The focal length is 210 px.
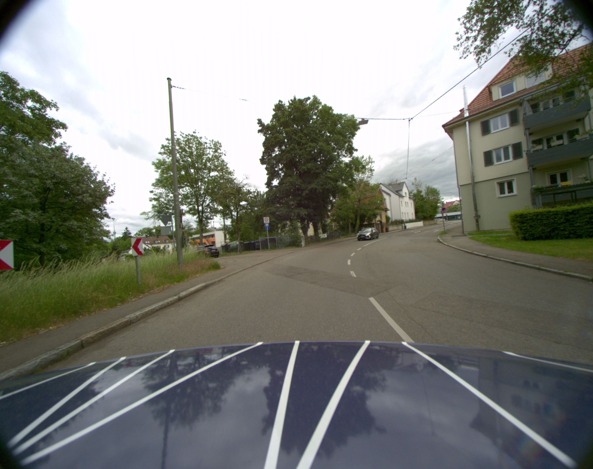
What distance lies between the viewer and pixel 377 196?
3677 centimetres

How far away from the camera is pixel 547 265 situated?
734cm

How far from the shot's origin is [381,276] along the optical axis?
7.55 meters

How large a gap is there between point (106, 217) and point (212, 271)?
6.95 meters

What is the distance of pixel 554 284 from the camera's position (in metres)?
5.66

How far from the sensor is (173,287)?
6895 millimetres

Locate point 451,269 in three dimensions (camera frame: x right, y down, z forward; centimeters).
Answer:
(609, 130, 823)

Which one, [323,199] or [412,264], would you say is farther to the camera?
[323,199]

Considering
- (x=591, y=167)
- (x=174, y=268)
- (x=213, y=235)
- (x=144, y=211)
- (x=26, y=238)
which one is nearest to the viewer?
(x=174, y=268)

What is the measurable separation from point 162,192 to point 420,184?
70324mm

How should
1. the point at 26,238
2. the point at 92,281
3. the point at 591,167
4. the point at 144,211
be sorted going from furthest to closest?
1. the point at 144,211
2. the point at 591,167
3. the point at 26,238
4. the point at 92,281

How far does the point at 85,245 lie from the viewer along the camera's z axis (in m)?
11.2

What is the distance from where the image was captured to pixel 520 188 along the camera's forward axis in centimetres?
1797

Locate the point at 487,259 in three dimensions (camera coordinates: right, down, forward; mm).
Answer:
(8598, 1003, 9421)

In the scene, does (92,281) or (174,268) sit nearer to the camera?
(92,281)

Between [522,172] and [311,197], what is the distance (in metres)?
18.2

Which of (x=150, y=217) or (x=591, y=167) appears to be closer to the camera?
(x=591, y=167)

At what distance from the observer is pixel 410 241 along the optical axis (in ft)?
66.6

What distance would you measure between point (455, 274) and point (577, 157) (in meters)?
17.3

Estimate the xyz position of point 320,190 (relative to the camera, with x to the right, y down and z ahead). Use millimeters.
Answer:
(2250, -4561, 20691)

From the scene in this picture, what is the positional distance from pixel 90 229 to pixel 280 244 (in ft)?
49.5

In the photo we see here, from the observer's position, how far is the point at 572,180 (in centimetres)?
1598

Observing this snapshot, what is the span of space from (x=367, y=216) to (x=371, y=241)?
61.2 ft
